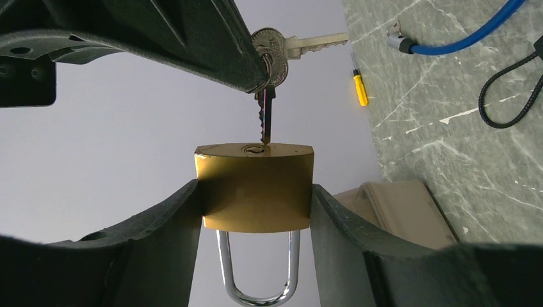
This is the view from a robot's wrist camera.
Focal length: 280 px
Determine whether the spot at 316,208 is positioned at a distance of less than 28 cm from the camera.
Yes
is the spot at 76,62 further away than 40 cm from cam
No
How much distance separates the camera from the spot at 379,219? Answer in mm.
Estimated at 478 mm.
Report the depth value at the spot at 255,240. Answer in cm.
The depth is 69.5 cm.
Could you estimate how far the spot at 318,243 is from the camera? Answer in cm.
Maybe 11.5 cm.
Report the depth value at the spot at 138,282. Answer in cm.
Estimated at 6.9 cm.
